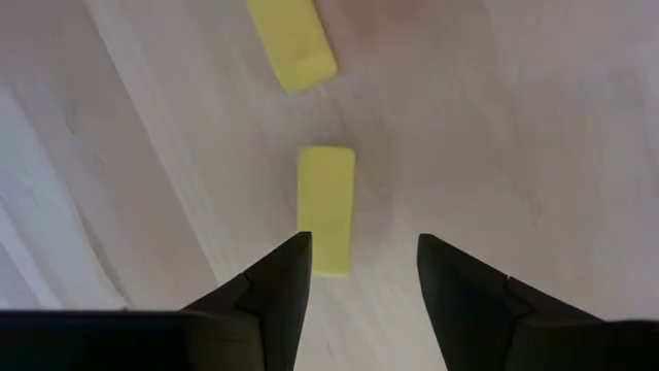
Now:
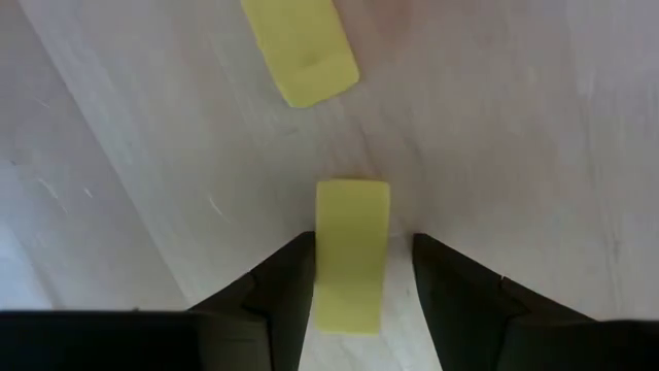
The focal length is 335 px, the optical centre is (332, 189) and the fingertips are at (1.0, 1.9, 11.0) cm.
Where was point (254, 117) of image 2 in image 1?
[257, 98]
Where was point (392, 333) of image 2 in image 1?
[362, 273]
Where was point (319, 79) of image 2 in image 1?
[307, 70]
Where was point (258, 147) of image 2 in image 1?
[259, 121]
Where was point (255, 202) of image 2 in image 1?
[254, 164]
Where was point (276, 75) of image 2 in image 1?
[274, 64]
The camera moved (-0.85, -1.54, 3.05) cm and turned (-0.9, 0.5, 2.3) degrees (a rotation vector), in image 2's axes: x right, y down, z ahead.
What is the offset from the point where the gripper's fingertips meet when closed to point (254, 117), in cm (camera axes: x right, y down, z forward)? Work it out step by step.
Match in image 1: (257, 98)
Lens distortion: small
Corrected for the turn = (257, 98) rotated by (0.9, -0.5, -2.3) degrees = (250, 95)
Shift in y = 95 - 117 = -22 px
Pixels from centre = 95 - 189 = -94 px
Depth = (focal length × move down - pixels from centre × move ahead) / shift = (335 × (-1.54) - (-94) × 3.05) / (-22) = (-515.9 - (-286.7)) / (-22) = -229.2 / (-22) = 10.4 cm
Right of the camera = (x - centre x) × depth / focal length = (254 - 332) × 10.4 / 335 = -2.4 cm
Down from the camera = (y - centre y) × depth / focal length = (117 - 189) × 10.4 / 335 = -2.2 cm
Offset = (right, down, depth) - fingertips = (-2.4, -2.2, 10.4) - (1.0, 1.9, 11.0) = (-3.4, -4.1, -0.6) cm
Would the fingertips close on that exact spot? no
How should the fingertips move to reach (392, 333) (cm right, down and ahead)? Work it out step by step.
Match in image 1: (362, 273)
Lens distortion: small
Corrected for the turn = (362, 273) rotated by (0.9, -0.5, -2.3) degrees = (362, 266)
Shift in y = 266 - 333 = -67 px
Pixels from centre = 266 - 189 = 77 px
Depth = (focal length × move down - pixels from centre × move ahead) / shift = (335 × (-1.54) - 77 × 3.05) / (-67) = (-515.9 - 234.85) / (-67) = -750.75 / (-67) = 11.2 cm
Right of the camera = (x - centre x) × depth / focal length = (392 - 332) × 11.2 / 335 = 2.0 cm
Down from the camera = (y - centre y) × depth / focal length = (333 - 189) × 11.2 / 335 = 4.8 cm
Offset = (right, down, depth) - fingertips = (2.0, 4.8, 11.2) - (1.0, 1.9, 11.0) = (1.0, 2.9, 0.2) cm
Would the fingertips close on that exact spot? no
